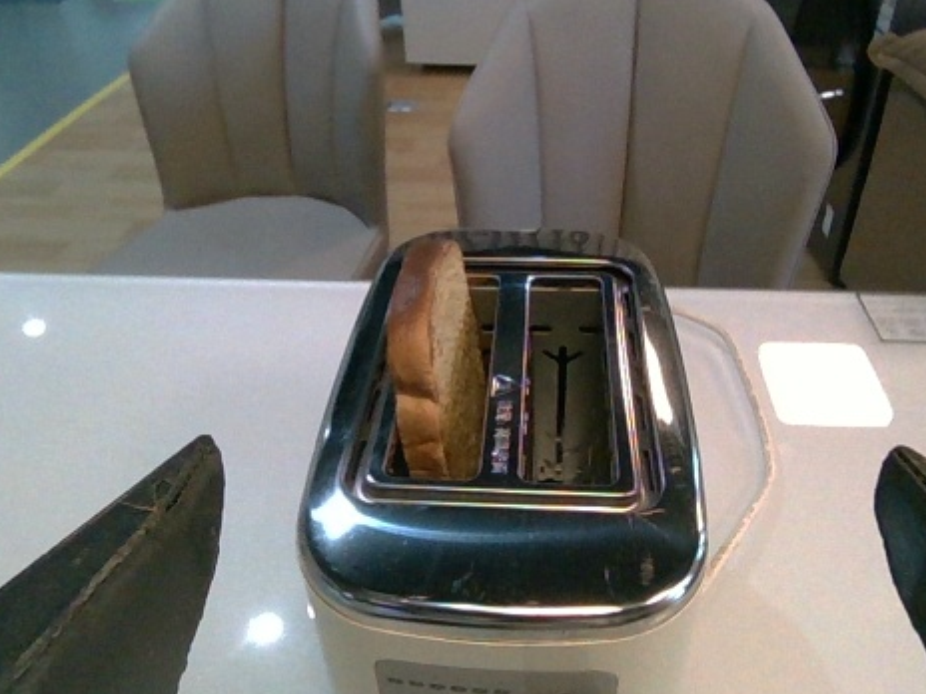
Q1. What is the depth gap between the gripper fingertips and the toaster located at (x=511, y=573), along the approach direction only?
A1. 4.2 inches

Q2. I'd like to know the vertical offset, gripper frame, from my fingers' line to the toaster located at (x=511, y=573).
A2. 5.7 inches down

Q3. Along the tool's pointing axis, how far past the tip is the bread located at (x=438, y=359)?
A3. 7.8 inches

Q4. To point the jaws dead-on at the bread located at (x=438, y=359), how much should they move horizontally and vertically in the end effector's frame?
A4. 1.1 inches to the left, 4.7 inches down

